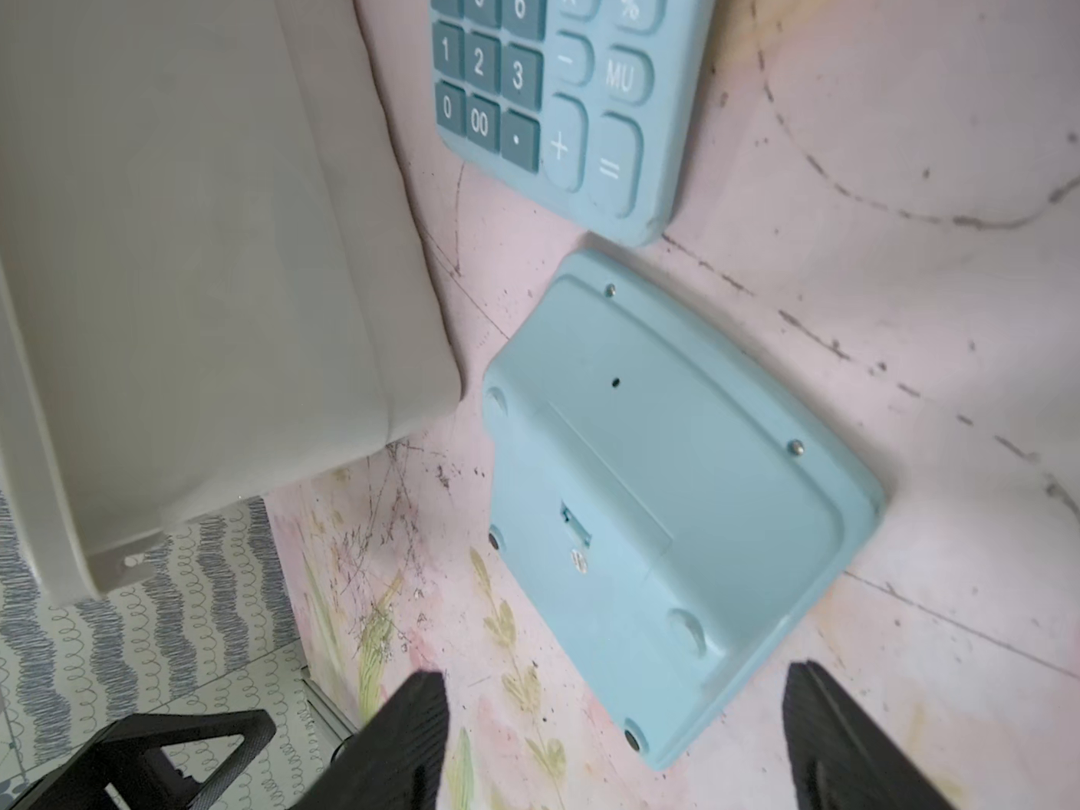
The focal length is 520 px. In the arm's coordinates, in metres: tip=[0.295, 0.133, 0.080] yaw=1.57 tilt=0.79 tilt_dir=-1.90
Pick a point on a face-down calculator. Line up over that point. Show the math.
Face-down calculator: at (670, 500)
Spot straight below the gripper: (738, 591)
Offset right in the image ~ -0.024 m
Offset up in the image ~ 0.014 m
Image right, in the arm's axes = (cos(yaw), sin(yaw)) = (cos(1.57), sin(1.57)) = (0.001, 1.000)
Image up, in the arm's axes = (-sin(yaw), cos(yaw)) = (-1.000, 0.001)
Move = offset right * image right + offset up * image up = -0.024 * (0.001, 1.000) + 0.014 * (-1.000, 0.001) = (-0.014, -0.024) m
Goal = tip + move = (0.295, 0.133) + (-0.014, -0.024) = (0.281, 0.109) m
Distance to move = sqrt((-0.014)**2 + (-0.024)**2) = 0.028 m
Lined up before moving (within 0.02 m)? 0.028 >= 0.02, so no
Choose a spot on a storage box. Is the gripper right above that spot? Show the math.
Storage box: at (185, 229)
Spot straight below the gripper: (738, 591)
Offset right in the image ~ -0.165 m
Offset up in the image ~ 0.082 m
Image right, in the arm's axes = (cos(yaw), sin(yaw)) = (cos(1.57), sin(1.57)) = (0.001, 1.000)
Image up, in the arm's axes = (-sin(yaw), cos(yaw)) = (-1.000, 0.001)
Move = offset right * image right + offset up * image up = -0.165 * (0.001, 1.000) + 0.082 * (-1.000, 0.001) = (-0.082, -0.165) m
Goal = tip + move = (0.295, 0.133) + (-0.082, -0.165) = (0.213, -0.032) m
Distance to move = sqrt((-0.082)**2 + (-0.165)**2) = 0.184 m
Lined up (within 0.02 m)? 0.184 >= 0.02, so no
